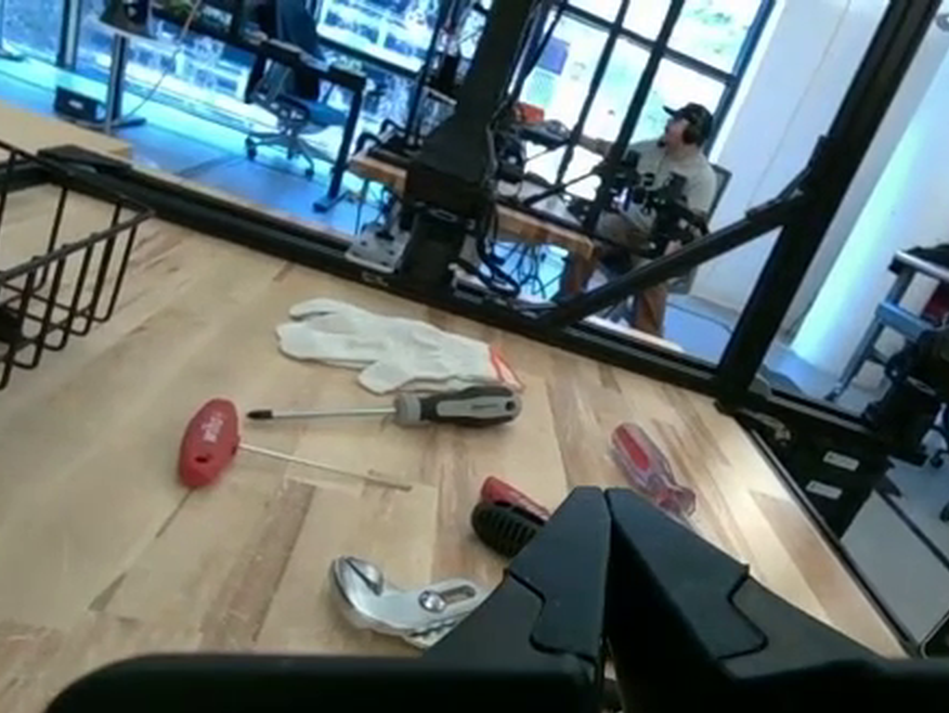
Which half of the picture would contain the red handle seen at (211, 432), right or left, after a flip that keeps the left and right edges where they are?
Left
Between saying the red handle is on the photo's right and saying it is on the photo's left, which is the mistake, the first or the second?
The first
